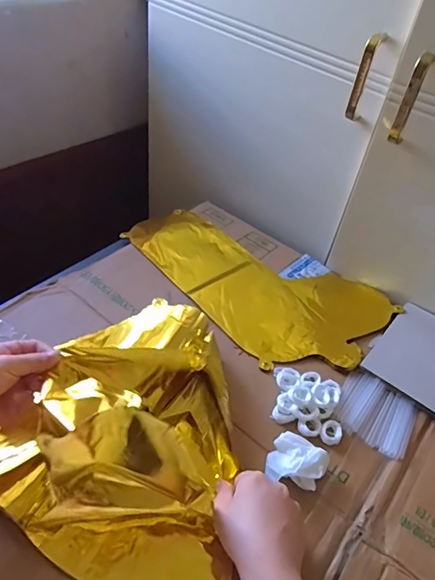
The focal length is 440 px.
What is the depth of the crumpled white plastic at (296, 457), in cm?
45.0
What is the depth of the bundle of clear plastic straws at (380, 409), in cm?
51.6
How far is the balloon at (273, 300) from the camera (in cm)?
66.6
